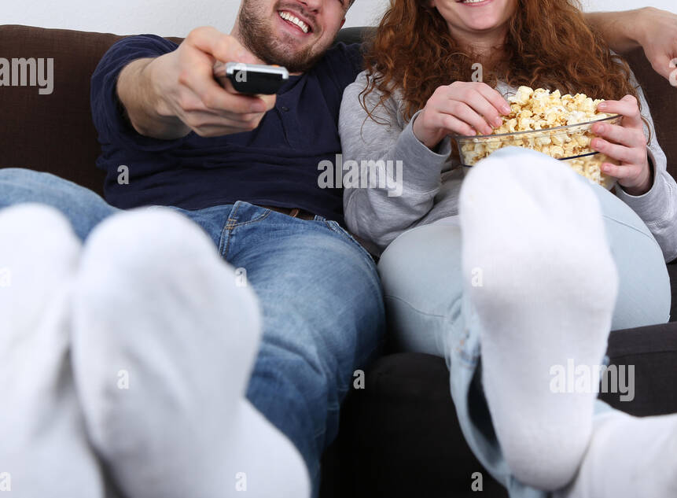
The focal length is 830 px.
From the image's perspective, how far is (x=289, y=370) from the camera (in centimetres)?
77

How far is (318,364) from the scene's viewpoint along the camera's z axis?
81 cm

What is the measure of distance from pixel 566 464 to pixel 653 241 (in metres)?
0.48

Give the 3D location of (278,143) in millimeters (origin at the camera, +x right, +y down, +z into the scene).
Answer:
(-99, -175, 1367)

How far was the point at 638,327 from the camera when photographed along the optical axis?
946 mm

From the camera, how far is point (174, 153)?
130 centimetres

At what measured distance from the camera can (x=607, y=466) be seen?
2.08 ft

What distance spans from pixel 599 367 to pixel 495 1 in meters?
0.96

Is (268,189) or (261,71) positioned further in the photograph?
(268,189)

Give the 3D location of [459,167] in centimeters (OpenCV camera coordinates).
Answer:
(20, -14, 139)

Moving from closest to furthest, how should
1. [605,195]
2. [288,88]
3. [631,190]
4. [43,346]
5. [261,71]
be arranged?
1. [43,346]
2. [261,71]
3. [605,195]
4. [631,190]
5. [288,88]

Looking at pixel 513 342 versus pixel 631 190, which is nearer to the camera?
pixel 513 342

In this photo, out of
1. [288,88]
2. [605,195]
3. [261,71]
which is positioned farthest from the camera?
[288,88]

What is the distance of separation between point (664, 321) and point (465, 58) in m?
0.64

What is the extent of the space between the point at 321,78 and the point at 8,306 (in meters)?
1.04

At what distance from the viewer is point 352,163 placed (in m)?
1.34

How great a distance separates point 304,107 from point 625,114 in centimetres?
56

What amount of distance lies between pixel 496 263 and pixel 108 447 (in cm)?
30

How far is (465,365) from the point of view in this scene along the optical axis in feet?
2.45

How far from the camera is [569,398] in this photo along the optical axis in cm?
65

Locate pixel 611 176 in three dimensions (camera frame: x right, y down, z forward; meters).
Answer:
(0.38, -0.10, 1.13)

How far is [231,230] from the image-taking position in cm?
116

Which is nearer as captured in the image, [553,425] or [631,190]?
[553,425]
